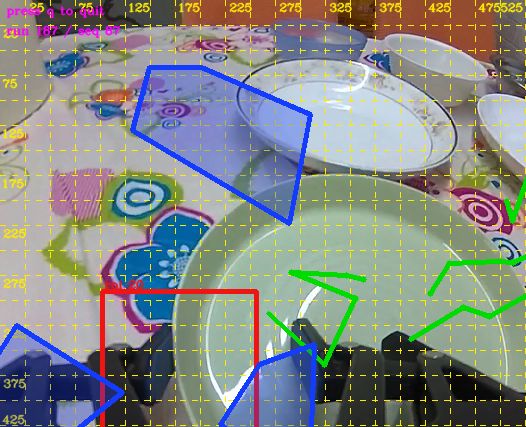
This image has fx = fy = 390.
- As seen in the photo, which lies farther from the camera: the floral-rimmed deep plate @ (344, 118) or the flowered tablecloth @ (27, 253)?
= floral-rimmed deep plate
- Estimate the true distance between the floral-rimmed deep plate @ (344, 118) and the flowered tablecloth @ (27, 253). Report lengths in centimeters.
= 26.2
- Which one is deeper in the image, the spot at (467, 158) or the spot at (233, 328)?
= spot at (467, 158)
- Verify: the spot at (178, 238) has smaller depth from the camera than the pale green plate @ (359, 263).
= Nope
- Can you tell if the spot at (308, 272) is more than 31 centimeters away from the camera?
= Nope
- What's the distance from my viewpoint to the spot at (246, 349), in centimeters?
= 15.2
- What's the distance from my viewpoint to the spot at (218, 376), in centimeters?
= 14.3
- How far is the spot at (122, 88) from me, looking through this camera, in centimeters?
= 34.6
